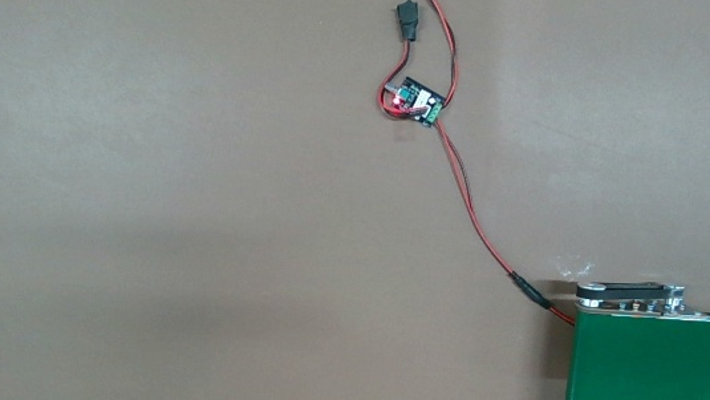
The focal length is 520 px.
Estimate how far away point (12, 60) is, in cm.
55.5
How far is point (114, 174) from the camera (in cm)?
57.6
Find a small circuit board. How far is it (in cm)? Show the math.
Position in the image: (412, 97)
Endpoints: (399, 89), (439, 115)
Apparent span = sqrt((439 - 399)**2 + (115 - 89)**2) = 48 px
Physical span ~ 5.1 cm
Depth = focal length * physical span / apparent span = 520 * 5.1 / 48 = 55.2 cm
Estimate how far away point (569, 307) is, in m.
0.590
